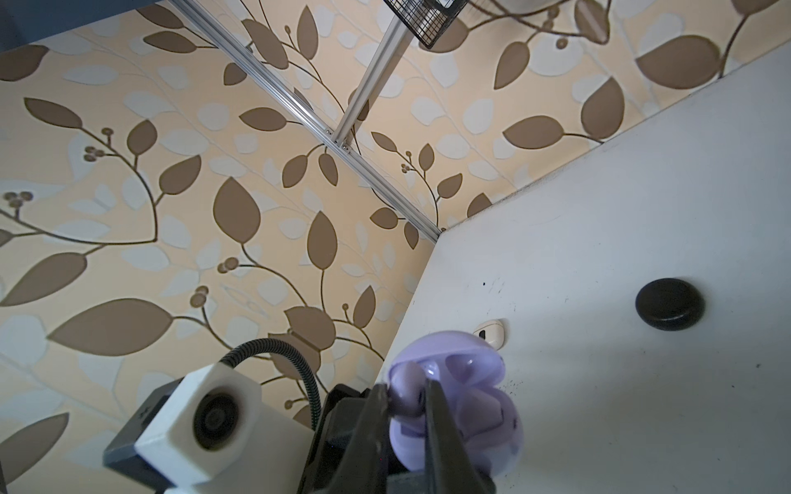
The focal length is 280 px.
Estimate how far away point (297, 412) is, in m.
0.607
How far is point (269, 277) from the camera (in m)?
0.653
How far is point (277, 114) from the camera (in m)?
0.788
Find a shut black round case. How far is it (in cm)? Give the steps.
Location: (670, 309)
Edges: (670, 278), (670, 331)
Size in the image = 331 - 278 = 53 px
True size ≈ 4.8 cm
Distance from the camera = focal length · true size / size in the image = 280 · 4.8 / 53 = 25.4 cm
